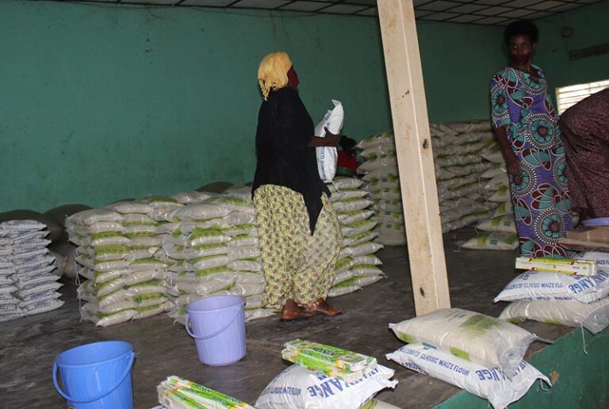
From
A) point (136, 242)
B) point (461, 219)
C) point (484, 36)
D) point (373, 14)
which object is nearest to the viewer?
point (136, 242)

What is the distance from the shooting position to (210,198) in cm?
413

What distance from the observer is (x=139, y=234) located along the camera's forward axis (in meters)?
4.20

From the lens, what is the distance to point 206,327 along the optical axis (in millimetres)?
2896

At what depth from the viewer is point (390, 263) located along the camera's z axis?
5137 mm

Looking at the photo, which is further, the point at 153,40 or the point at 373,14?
the point at 373,14

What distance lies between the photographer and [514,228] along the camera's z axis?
5.20m

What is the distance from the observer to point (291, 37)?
279 inches

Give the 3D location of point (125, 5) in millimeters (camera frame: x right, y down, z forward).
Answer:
(-1804, -2012, 5887)

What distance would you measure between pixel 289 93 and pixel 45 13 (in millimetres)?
3321

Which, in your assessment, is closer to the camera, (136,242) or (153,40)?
(136,242)

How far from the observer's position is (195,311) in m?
2.89

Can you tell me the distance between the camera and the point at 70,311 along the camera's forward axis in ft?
15.2

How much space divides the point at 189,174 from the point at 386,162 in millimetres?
2123

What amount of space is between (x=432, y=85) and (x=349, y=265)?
17.2 ft

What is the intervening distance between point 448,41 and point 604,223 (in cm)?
608

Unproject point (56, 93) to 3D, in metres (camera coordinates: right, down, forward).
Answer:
(-2.36, -1.06, 5.55)

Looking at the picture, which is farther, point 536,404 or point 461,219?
point 461,219

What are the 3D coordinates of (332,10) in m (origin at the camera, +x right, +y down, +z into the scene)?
(0.35, -2.43, 7.32)

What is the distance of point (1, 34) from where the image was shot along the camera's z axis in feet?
17.3

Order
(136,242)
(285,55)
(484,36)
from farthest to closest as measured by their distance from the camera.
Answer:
(484,36) → (136,242) → (285,55)

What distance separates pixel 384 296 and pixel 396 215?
222cm

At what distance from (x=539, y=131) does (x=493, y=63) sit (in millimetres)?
6600
